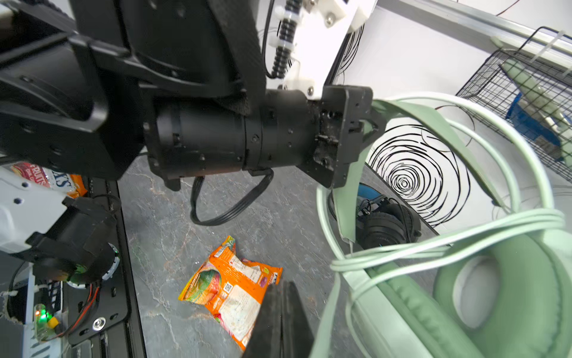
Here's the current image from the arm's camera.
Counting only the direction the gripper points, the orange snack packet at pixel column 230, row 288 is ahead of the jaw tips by 15.8 cm.
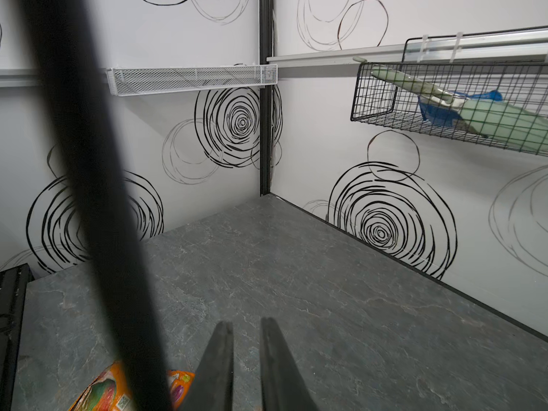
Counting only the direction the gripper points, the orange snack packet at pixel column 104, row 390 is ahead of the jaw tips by 10.8 cm.
